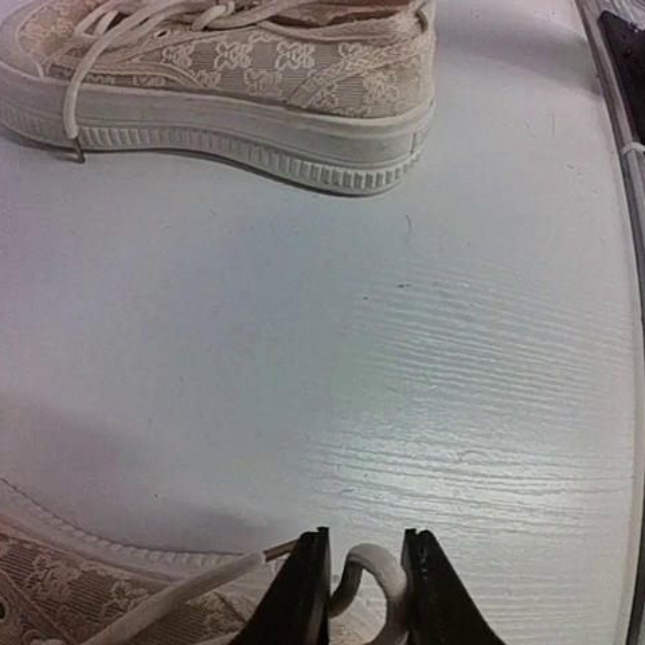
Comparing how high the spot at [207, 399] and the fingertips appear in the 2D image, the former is higher.
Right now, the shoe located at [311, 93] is 16.0 cm from the gripper tips.
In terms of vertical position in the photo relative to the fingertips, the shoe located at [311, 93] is further up.
